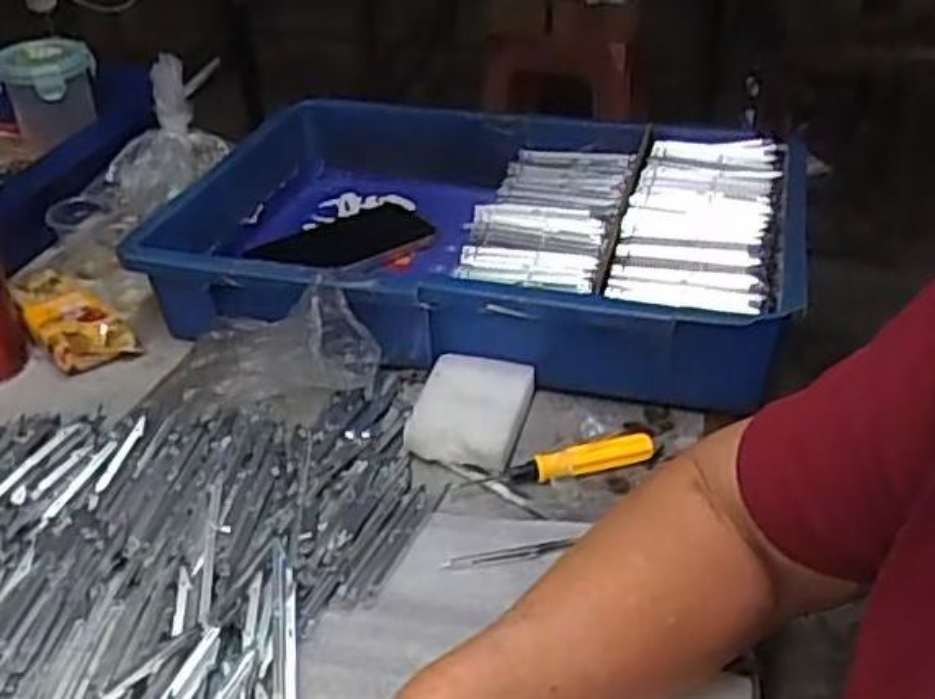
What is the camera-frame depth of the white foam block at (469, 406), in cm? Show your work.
Edges: (416, 400), (524, 421)
True size across the line of sight ≈ 6.6 cm
Size in the image = √((524 - 416)² + (421 - 400)²) = 110 px
Focal length ≈ 940 px
Depth = focal length · true size / size in the image = 940 · 6.6 / 110 = 56.4 cm
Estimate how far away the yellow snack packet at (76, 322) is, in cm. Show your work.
Edges: (49, 269), (96, 368)
True size across the line of sight ≈ 7.6 cm
Size in the image = √((96 - 49)² + (368 - 269)²) = 110 px
Depth = focal length · true size / size in the image = 940 · 7.6 / 110 = 64.9 cm
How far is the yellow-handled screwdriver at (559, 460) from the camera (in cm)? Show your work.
Edges: (459, 485), (657, 443)
True size across the line of sight ≈ 11.4 cm
Size in the image = √((657 - 459)² + (485 - 443)²) = 202 px
Depth = focal length · true size / size in the image = 940 · 11.4 / 202 = 53.0 cm
